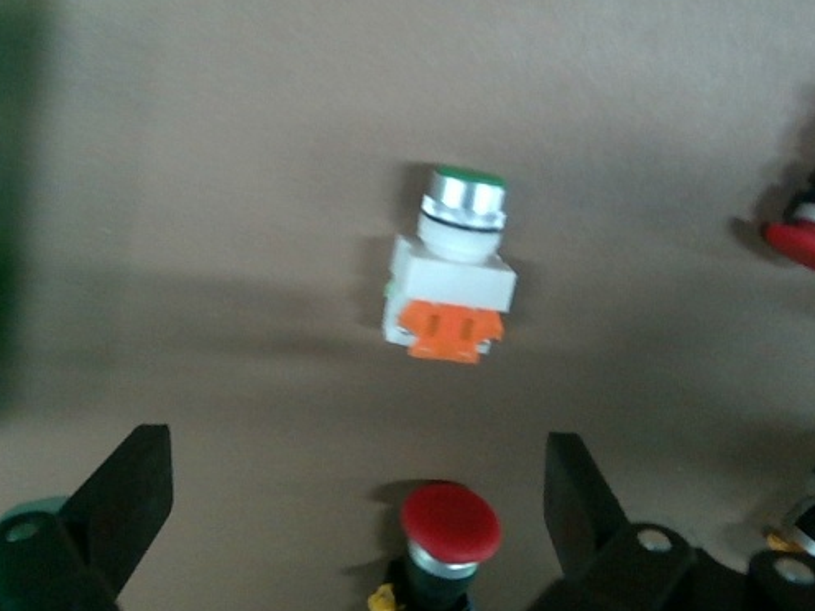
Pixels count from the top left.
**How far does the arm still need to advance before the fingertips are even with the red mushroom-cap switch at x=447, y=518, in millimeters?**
74 mm.

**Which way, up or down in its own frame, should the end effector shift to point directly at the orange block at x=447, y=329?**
Up.

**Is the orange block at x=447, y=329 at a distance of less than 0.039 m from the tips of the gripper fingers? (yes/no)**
No.

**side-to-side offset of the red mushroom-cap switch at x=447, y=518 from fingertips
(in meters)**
Right: 0.029 m.

